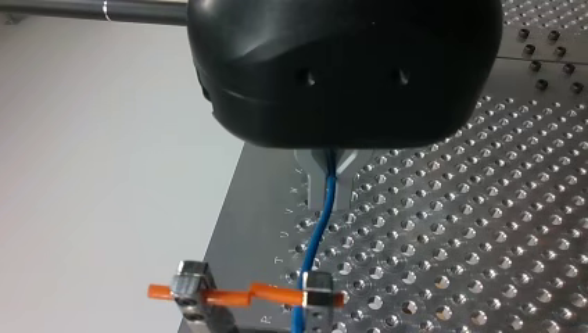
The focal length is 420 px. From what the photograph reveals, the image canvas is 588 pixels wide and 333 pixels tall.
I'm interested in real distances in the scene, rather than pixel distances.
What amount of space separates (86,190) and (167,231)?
0.083 meters

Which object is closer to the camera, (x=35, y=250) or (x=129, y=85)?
(x=35, y=250)

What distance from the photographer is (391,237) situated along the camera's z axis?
28.9cm

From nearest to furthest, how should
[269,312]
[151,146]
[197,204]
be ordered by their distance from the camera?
[269,312], [197,204], [151,146]

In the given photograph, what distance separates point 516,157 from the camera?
33.2cm

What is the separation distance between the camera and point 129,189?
328mm

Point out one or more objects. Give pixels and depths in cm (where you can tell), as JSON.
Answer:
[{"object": "orange clip", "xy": [236, 296], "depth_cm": 8.6}, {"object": "blue cable", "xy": [319, 229]}, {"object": "small metal block", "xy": [318, 290]}]

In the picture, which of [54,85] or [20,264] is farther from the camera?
[54,85]

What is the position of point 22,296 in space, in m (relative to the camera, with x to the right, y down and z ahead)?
(-0.176, 0.074, 0.269)

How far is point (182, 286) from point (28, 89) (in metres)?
0.437

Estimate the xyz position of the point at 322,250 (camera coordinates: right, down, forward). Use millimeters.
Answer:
(16, 47, 279)

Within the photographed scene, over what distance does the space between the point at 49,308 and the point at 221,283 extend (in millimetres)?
107

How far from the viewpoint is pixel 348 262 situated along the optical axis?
0.896 ft

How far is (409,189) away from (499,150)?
0.287ft

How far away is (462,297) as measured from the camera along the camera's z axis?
0.257 m

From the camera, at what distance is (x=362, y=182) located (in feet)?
1.042

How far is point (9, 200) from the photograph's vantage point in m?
0.325

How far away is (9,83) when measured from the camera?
431 millimetres
